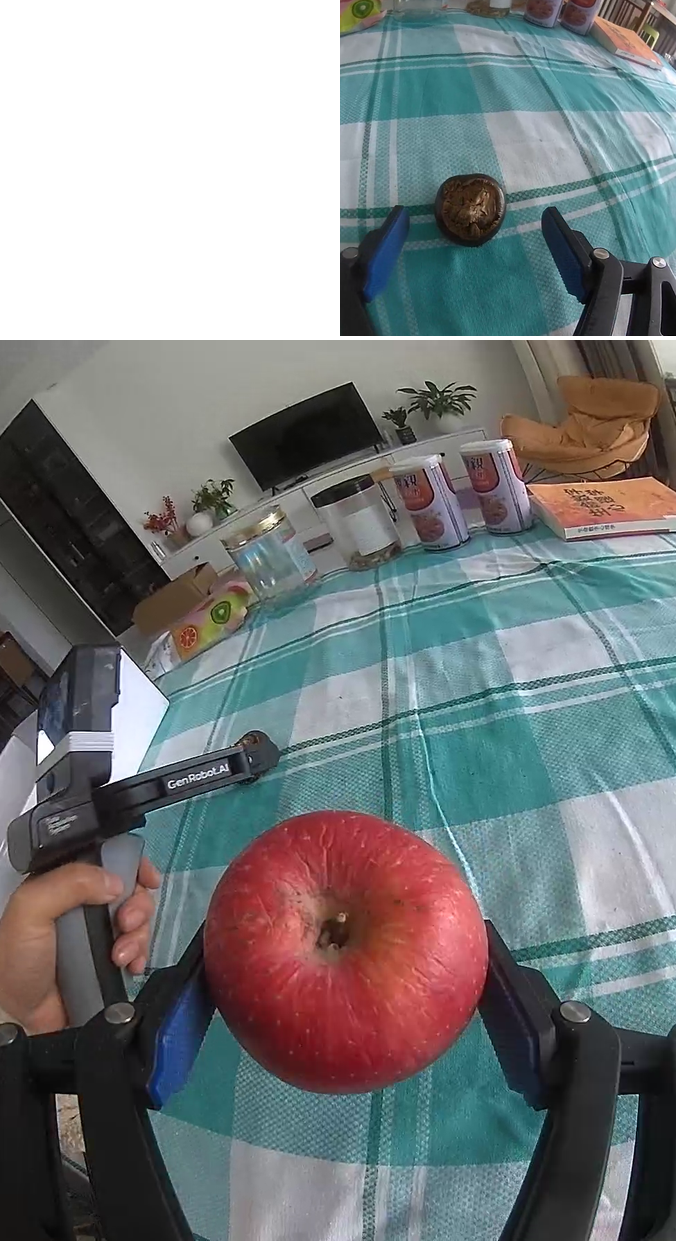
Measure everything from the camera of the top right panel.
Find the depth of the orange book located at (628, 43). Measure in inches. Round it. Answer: Around 15 in.
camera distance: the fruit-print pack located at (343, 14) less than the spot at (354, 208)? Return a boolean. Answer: False
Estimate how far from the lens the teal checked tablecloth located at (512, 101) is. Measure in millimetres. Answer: Around 198 mm.
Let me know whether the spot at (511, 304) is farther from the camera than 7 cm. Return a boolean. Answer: True
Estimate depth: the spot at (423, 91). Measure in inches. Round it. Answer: Around 7 in.
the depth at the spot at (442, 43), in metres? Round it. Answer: Around 0.23 m.
